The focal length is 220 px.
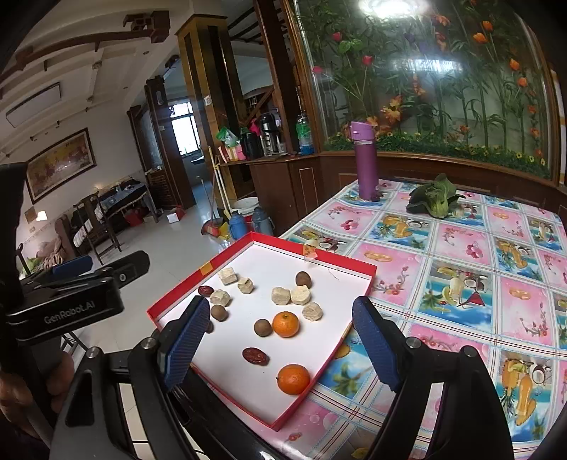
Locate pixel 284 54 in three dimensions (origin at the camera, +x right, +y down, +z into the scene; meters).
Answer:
(0.025, -1.466, 1.270)

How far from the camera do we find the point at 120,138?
3379 millimetres

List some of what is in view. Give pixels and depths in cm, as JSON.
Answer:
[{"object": "table", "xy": [461, 283], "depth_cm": 24.9}, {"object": "red tray", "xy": [177, 292], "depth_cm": 32.7}, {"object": "leafy green vegetable", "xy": [434, 200], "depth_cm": 40.0}, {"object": "purple bottle", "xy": [365, 163], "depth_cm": 52.9}]

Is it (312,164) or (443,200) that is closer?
(443,200)

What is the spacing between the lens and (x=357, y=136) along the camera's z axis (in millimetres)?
498

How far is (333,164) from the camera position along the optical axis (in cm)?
144.4

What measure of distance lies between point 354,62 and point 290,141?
785 mm

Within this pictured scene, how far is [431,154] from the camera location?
40.54 inches

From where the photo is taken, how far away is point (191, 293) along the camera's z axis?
1.135 ft

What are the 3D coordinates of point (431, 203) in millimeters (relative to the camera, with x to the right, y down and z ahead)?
(348, -83, 415)

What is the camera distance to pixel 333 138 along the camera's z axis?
142.2 centimetres

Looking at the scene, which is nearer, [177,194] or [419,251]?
[419,251]

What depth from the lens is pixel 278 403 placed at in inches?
7.00

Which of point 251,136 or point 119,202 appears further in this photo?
point 119,202

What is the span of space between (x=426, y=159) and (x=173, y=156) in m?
3.497

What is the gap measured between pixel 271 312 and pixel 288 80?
5.661 ft

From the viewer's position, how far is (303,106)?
4.743ft

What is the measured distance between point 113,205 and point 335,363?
366.6cm
